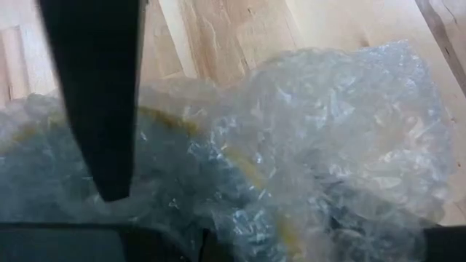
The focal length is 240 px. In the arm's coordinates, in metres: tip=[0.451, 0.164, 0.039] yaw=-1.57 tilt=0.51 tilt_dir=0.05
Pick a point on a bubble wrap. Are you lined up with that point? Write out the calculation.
Bubble wrap: at (319, 142)
Going straight down, the gripper lands at: (252, 170)
Gap right in the picture ≈ 0.043 m
Gap up in the picture ≈ 0.018 m
Picture right, in the arm's axes = (cos(yaw), sin(yaw)) = (cos(-1.57), sin(-1.57)) = (0.001, -1.000)
Picture up, in the arm's axes = (-sin(yaw), cos(yaw)) = (1.000, 0.001)
Move = gap right × picture right + gap up × picture up = 0.043 × (0.001, -1.000) + 0.018 × (1.000, 0.001) = (0.018, -0.043) m
Target = tip + move = (0.451, 0.164) + (0.018, -0.043) = (0.469, 0.121) m
Distance to move = √(0.018² + (-0.043)²) = 0.047 m
Lined up (within 0.02 m)? 0.047 ≥ 0.02, so no
